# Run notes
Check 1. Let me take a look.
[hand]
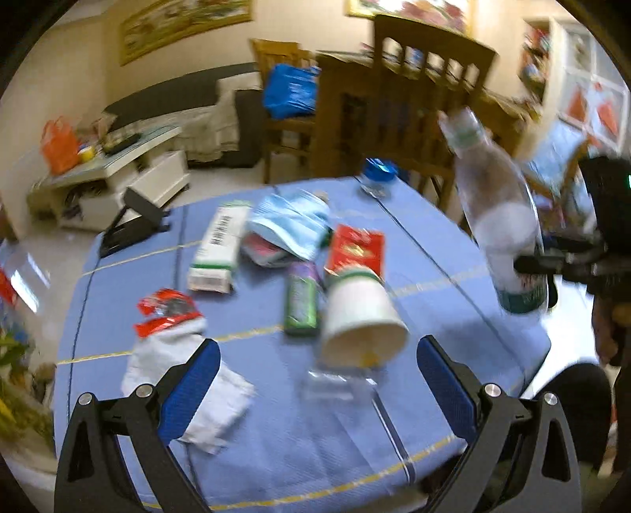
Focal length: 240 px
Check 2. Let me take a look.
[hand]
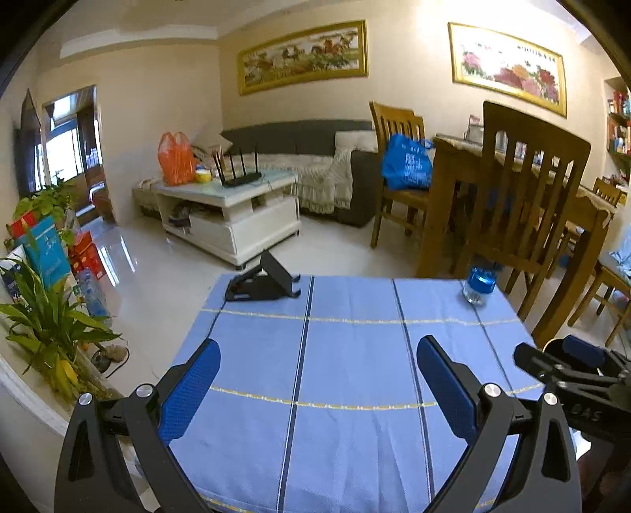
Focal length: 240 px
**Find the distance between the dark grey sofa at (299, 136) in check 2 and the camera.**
Somewhere near 226.1 cm.

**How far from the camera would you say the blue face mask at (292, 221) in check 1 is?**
Roughly 27.3 cm.

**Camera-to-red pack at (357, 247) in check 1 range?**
Approximately 28.5 cm.

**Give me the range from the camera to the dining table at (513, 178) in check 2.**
Maybe 55.7 cm.

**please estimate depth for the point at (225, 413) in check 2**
About 25.4 cm from the camera.

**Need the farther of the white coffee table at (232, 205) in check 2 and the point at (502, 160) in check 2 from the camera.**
That's the white coffee table at (232, 205) in check 2.

